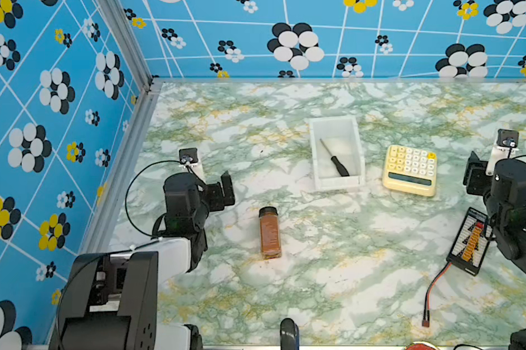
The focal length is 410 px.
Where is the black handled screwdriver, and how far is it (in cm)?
(341, 169), 101.6 cm
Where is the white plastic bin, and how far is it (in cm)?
(337, 163), 103.3 cm
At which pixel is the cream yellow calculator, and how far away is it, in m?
(412, 172), 1.001 m
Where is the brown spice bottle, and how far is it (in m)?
(269, 221), 0.906 m
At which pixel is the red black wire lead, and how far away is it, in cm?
(427, 320), 80.8 cm
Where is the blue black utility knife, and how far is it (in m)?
(289, 332), 0.759 m
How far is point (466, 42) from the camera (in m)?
1.161
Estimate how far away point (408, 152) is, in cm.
103.7
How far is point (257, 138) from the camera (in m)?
1.098
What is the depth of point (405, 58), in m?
1.218
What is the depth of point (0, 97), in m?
0.712
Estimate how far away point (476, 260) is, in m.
0.871
